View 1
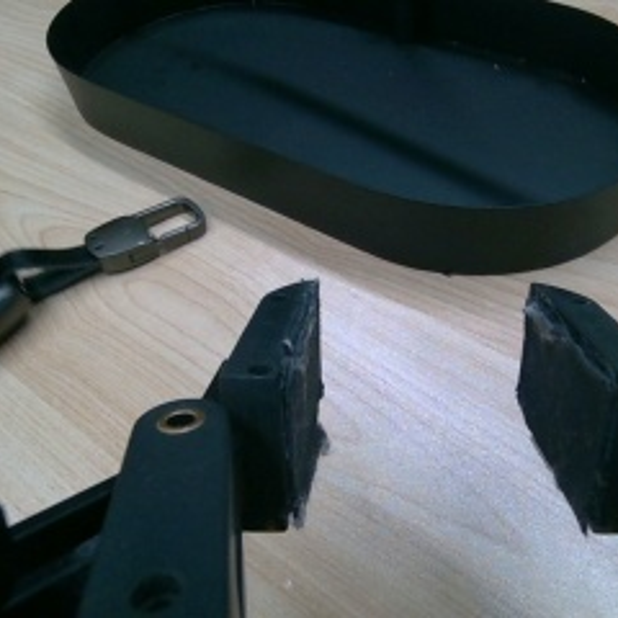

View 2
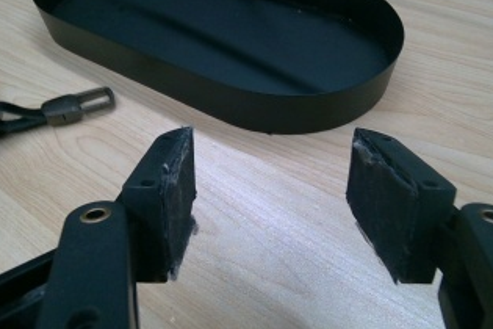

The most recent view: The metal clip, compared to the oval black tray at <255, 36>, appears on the left side in the image.
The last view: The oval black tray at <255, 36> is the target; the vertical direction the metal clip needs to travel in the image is up.
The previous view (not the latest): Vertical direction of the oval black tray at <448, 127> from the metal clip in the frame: up
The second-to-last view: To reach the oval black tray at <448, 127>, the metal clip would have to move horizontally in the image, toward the right.
